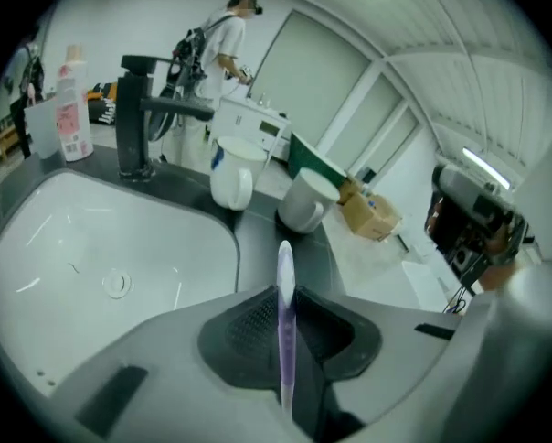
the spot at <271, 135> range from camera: 183 centimeters
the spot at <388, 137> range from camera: 230 centimeters
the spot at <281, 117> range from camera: 165 centimeters
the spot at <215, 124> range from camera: 165 centimeters
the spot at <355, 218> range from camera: 210 centimeters
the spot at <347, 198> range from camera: 246 centimeters
